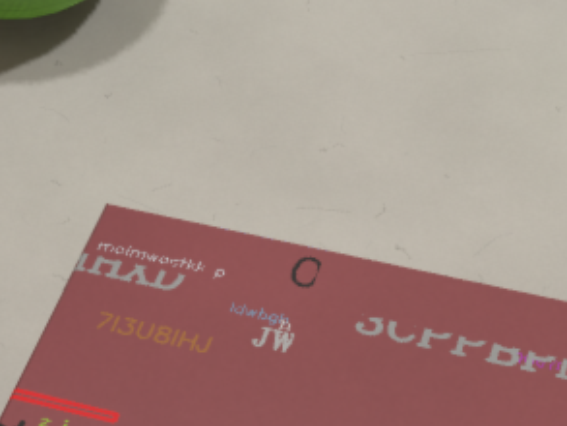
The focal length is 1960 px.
Camera distance of the spot at pixel <331, 204>? [centimetres]
Around 45.8 centimetres.
If I'm looking through this camera, how far away is the spot at pixel <283, 223>? [centimetres]
Around 45.3 centimetres.
In three-dimensional space, how far apart are the spot at pixel <393, 268> and the spot at pixel <283, 223>? [centimetres]
Around 11.8 centimetres.
Guess how far the spot at pixel <393, 268> is from the lens. [centimetres]
Around 33.7 centimetres.
Seen from the camera, which is farther off, the spot at pixel <273, 248> or the spot at pixel <566, 241>?
The spot at pixel <566, 241>.
Camera distance of the spot at pixel <552, 421>? [centimetres]
Around 31.4 centimetres.
